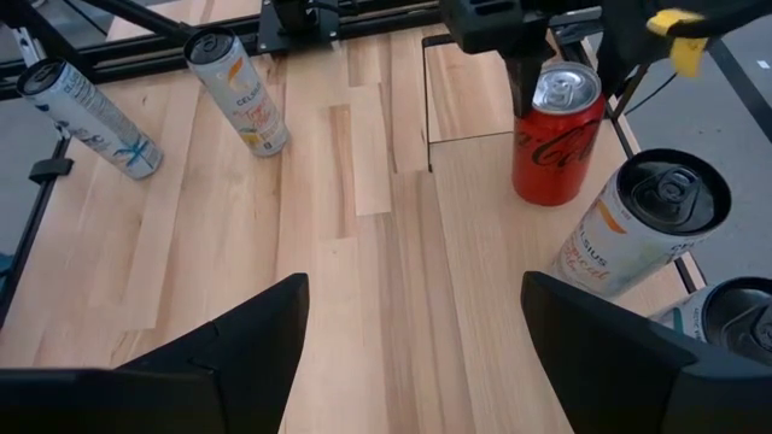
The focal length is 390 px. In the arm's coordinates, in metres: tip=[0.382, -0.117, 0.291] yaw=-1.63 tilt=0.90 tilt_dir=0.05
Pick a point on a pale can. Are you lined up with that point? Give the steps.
Pale can: at (721, 315)
Where the gripper would land if it went straight down: (435, 398)
Offset right in the image: about 0.140 m
Offset up in the image: about 0.015 m
Image right, in the arm's axes = (cos(yaw), sin(yaw)) = (cos(-1.63), sin(-1.63)) = (-0.059, -0.998)
Image up, in the arm's axes = (-sin(yaw), cos(yaw)) = (0.998, -0.059)
Move = offset right * image right + offset up * image up = 0.140 * (-0.059, -0.998) + 0.015 * (0.998, -0.059) = (0.007, -0.141) m
Goal = tip + move = (0.382, -0.117) + (0.007, -0.141) = (0.389, -0.258) m
Distance to move = sqrt(0.007^2 + (-0.141)^2) = 0.141 m
Lined up (within 0.02 m)? 0.141 >= 0.02, so no
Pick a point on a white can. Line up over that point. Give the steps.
White can: at (660, 206)
Where the gripper would land if it went straight down: (435, 398)
Offset right in the image: about 0.130 m
Offset up in the image: about 0.074 m
Image right, in the arm's axes = (cos(yaw), sin(yaw)) = (cos(-1.63), sin(-1.63)) = (-0.059, -0.998)
Image up, in the arm's axes = (-sin(yaw), cos(yaw)) = (0.998, -0.059)
Move = offset right * image right + offset up * image up = 0.130 * (-0.059, -0.998) + 0.074 * (0.998, -0.059) = (0.066, -0.134) m
Goal = tip + move = (0.382, -0.117) + (0.066, -0.134) = (0.448, -0.251) m
Distance to move = sqrt(0.066^2 + (-0.134)^2) = 0.149 m
Lined up already (within 0.02 m)? 0.149 >= 0.02, so no
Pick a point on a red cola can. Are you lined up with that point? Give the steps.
Red cola can: at (556, 132)
Where the gripper would land if it went straight down: (435, 398)
Offset right in the image: about 0.102 m
Offset up in the image: about 0.164 m
Image right, in the arm's axes = (cos(yaw), sin(yaw)) = (cos(-1.63), sin(-1.63)) = (-0.059, -0.998)
Image up, in the arm's axes = (-sin(yaw), cos(yaw)) = (0.998, -0.059)
Move = offset right * image right + offset up * image up = 0.102 * (-0.059, -0.998) + 0.164 * (0.998, -0.059) = (0.158, -0.111) m
Goal = tip + move = (0.382, -0.117) + (0.158, -0.111) = (0.540, -0.228) m
Distance to move = sqrt(0.158^2 + (-0.111)^2) = 0.193 m
Lined up (within 0.02 m)? 0.193 >= 0.02, so no
